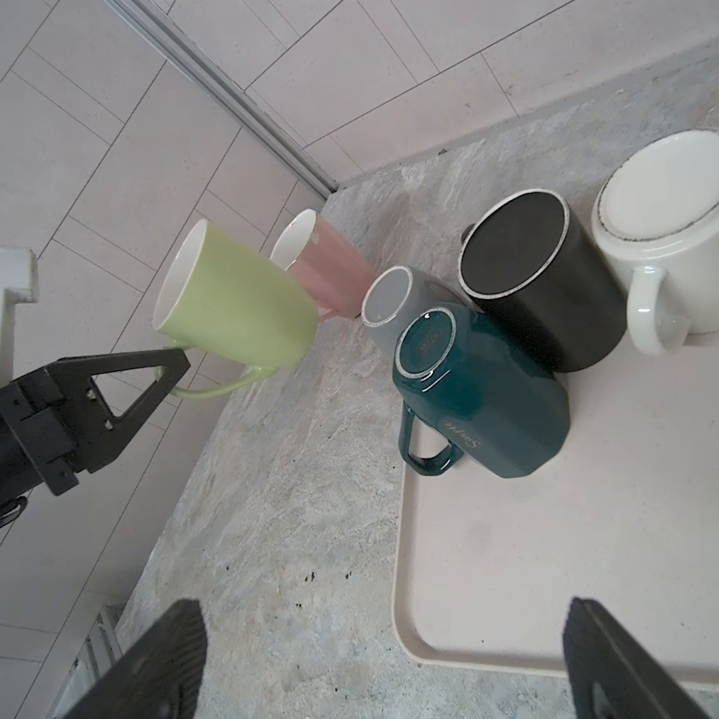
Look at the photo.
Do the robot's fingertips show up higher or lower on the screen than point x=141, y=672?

The robot's fingertips are higher in the frame.

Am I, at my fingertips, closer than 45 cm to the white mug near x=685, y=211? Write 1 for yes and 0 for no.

1

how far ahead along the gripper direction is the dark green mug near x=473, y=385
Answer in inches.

Approximately 6.9 in.

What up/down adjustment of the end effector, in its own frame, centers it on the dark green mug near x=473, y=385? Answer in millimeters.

Move 51 mm down.

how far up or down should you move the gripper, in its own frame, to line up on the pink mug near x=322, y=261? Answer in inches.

The gripper should go 2.3 in down.

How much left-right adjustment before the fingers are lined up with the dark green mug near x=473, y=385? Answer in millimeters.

It's 57 mm right.

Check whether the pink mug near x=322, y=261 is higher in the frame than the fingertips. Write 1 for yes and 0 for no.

1.

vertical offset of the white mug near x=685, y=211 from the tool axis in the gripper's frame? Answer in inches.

Shift 1.6 in up.

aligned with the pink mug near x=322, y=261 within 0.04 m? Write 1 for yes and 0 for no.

0

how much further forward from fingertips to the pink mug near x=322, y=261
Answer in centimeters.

Around 43.9 cm forward.

